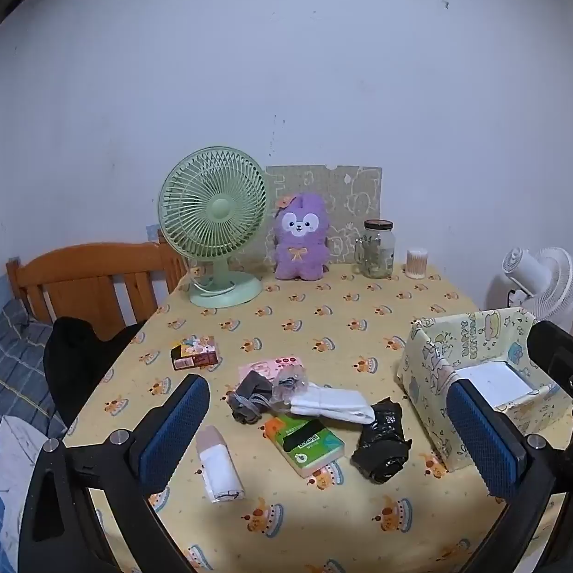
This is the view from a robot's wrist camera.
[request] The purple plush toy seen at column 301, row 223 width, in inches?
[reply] It's about 4.9 inches across.
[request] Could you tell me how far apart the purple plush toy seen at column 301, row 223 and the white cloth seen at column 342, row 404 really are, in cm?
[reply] They're about 51.3 centimetres apart.
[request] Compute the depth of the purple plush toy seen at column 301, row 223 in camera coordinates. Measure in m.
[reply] 0.694 metres from the camera.
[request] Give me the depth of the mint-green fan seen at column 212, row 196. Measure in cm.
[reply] Roughly 45.6 centimetres.
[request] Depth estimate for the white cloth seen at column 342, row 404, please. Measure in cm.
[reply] Looks like 28.1 centimetres.
